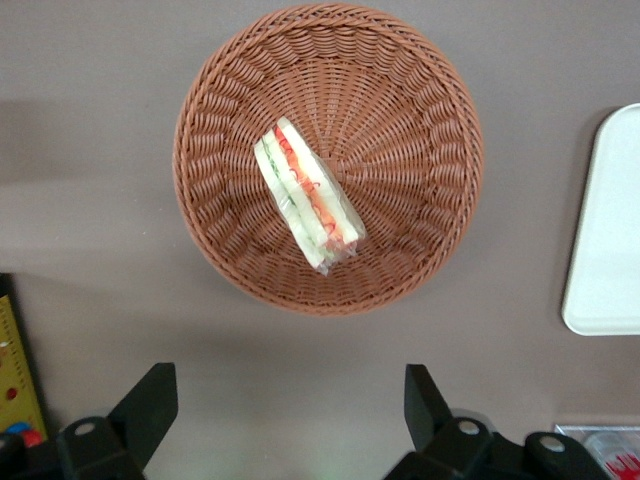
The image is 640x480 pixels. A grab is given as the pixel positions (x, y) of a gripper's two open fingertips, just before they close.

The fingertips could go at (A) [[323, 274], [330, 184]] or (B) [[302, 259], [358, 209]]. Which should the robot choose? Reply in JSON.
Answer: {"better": "B", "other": "slips"}

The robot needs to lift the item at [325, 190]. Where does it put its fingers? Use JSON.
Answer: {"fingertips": [[273, 239], [355, 177]]}

